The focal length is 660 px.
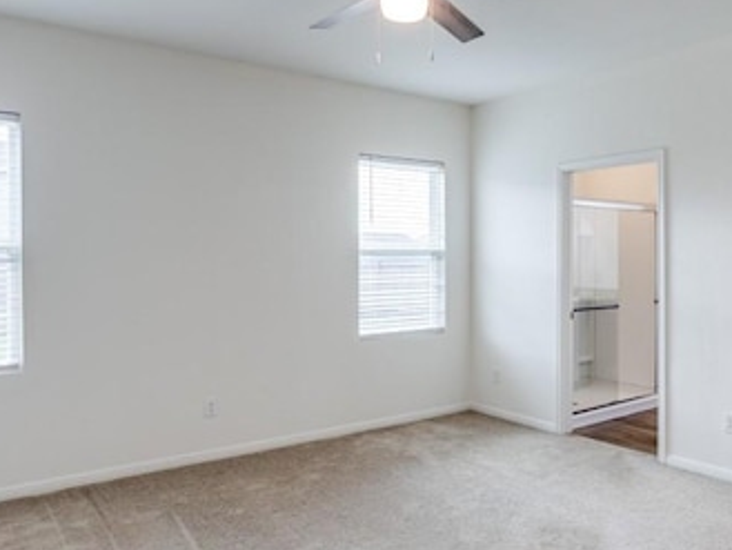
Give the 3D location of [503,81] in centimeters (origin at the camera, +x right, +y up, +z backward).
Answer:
(103, 143, -479)

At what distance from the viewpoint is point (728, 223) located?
380 centimetres

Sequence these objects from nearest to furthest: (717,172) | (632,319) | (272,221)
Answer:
1. (717,172)
2. (272,221)
3. (632,319)

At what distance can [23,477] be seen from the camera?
12.7 feet

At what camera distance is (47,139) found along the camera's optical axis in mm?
3881

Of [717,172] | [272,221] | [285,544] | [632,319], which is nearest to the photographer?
[285,544]

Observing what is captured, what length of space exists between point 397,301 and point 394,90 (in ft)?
5.48

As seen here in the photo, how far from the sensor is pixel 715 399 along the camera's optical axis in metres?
3.92

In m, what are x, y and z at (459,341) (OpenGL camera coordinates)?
(0.81, -0.56, -5.64)

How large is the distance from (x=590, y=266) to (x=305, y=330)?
272 centimetres

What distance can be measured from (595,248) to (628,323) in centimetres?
79

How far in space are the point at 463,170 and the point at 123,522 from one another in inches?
143

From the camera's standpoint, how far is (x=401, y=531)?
10.8 feet

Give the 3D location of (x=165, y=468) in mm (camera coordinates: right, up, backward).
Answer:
(-1235, -1204, -4311)

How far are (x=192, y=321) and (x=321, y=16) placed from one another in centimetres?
207

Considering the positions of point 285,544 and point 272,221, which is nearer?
point 285,544

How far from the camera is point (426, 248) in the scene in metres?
5.49

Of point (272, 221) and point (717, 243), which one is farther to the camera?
point (272, 221)

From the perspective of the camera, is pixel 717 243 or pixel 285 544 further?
pixel 717 243

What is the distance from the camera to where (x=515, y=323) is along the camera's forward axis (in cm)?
530

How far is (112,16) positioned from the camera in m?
3.70

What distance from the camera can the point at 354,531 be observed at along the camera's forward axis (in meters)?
3.31

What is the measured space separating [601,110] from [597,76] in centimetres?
24
